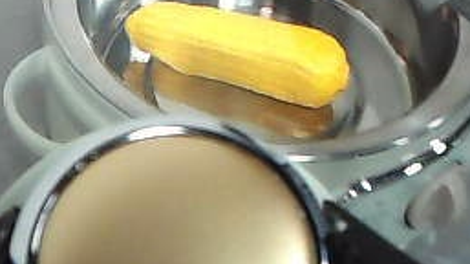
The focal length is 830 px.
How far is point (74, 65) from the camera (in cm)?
39.8
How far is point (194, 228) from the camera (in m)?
0.105
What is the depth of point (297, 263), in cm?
10.4
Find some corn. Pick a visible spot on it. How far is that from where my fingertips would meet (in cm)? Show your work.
Where the fingertips would meet: at (172, 231), depth: about 13.3 cm
Corn: at (282, 61), depth: about 47.3 cm
Forward = object depth - fingertip depth = 47.3 - 13.3 = 34.0 cm
Right of the fingertips: about 6.3 cm
Down from the fingertips: about -2.8 cm
Distance = sqrt(forward^2 + right^2 + down^2) = sqrt(34.0^2 + 6.3^2 + (-2.8)^2) = 34.7 cm
